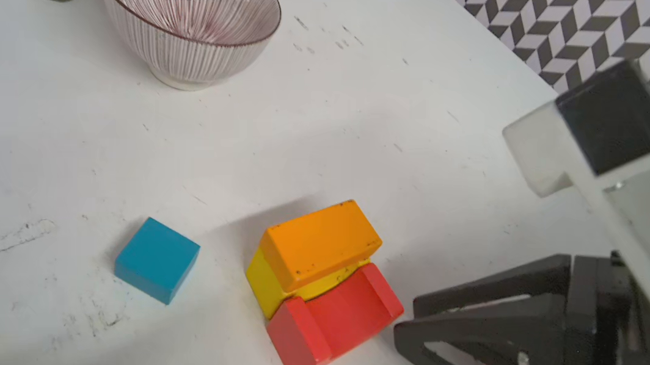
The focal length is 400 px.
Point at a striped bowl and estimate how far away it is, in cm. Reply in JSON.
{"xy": [194, 11], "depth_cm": 31.3}
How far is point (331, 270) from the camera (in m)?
0.20
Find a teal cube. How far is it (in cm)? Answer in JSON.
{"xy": [157, 257], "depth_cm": 19.7}
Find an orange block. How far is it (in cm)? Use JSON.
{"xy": [328, 240], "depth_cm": 20.5}
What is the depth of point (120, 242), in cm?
21.0
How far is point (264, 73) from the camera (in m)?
0.34
